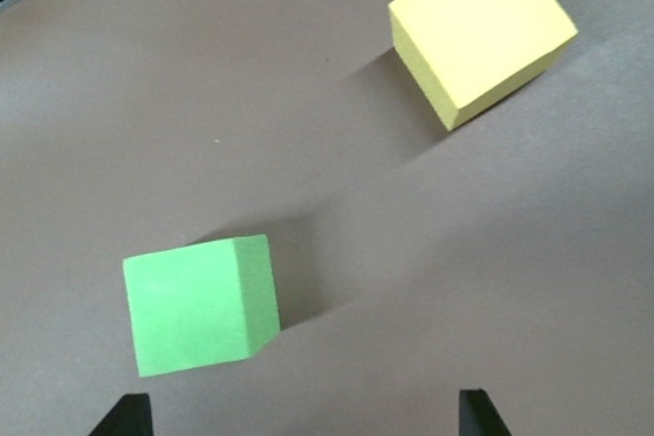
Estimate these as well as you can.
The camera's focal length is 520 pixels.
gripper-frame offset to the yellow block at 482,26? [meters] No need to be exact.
0.08 meters to the right / 0.13 meters up / 0.09 meters forward

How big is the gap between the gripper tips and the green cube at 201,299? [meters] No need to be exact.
0.11 meters

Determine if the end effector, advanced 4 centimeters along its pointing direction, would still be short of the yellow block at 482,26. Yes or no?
yes

